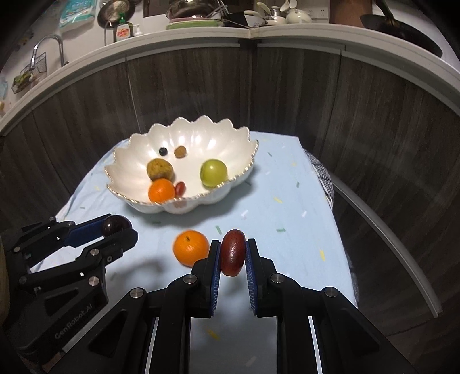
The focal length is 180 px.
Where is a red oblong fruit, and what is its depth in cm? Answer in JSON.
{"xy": [232, 247], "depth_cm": 11.1}
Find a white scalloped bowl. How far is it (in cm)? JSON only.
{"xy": [206, 139], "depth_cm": 39.1}
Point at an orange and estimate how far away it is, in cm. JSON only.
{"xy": [190, 247], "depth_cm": 19.6}
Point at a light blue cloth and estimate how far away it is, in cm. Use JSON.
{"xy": [281, 208], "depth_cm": 27.5}
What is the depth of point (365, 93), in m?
0.24
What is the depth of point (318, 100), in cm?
36.2
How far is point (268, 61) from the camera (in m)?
0.45
